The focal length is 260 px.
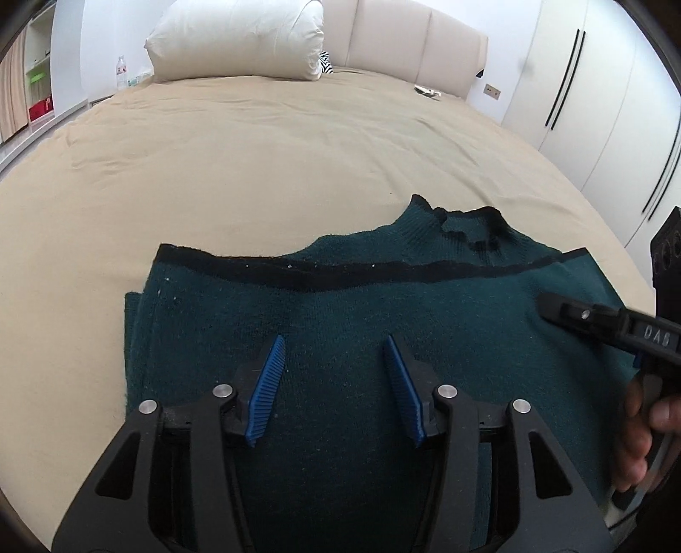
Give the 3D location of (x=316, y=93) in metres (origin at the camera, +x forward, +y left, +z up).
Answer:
(0.526, 0.042, 0.440)

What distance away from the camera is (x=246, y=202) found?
0.620 ft

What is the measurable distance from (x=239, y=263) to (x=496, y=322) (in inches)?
6.30

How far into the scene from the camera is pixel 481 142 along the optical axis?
0.529 metres

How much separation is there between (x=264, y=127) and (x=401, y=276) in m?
0.281

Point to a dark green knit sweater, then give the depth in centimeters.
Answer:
(340,310), 13.3 centimeters

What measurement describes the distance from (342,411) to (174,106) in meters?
0.552

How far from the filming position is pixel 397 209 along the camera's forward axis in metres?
0.222

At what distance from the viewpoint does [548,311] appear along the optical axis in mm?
154

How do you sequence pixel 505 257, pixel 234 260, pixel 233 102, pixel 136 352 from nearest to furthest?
pixel 136 352, pixel 234 260, pixel 505 257, pixel 233 102

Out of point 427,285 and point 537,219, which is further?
point 537,219

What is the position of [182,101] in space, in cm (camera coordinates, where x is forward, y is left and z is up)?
(37.9, 30.5, 34.9)

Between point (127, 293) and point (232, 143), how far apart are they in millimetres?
216

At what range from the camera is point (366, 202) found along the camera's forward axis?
0.219m

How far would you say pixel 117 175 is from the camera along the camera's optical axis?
0.618 ft

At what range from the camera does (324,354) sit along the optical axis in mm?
115

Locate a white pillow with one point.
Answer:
(238, 38)

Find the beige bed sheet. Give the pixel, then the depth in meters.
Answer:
(255, 161), 0.234 meters

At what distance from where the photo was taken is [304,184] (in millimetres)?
219

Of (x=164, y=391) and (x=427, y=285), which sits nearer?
(x=164, y=391)
